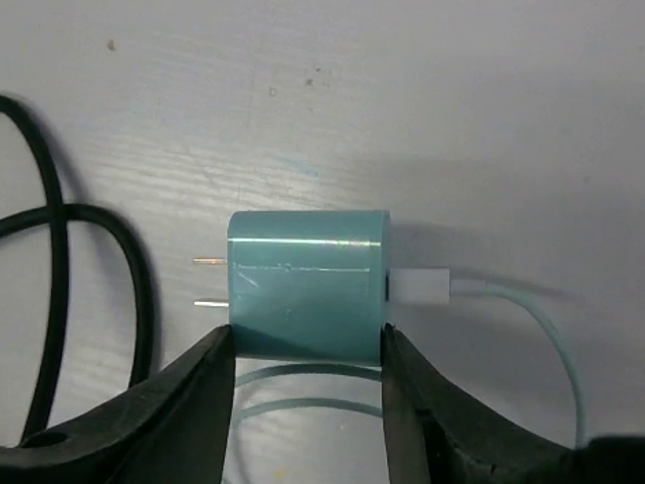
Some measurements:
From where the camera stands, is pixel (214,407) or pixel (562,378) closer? Pixel (214,407).
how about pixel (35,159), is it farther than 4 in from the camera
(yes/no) Yes.
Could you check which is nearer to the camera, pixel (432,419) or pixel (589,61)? Pixel (432,419).
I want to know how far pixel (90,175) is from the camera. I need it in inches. 8.4 in.
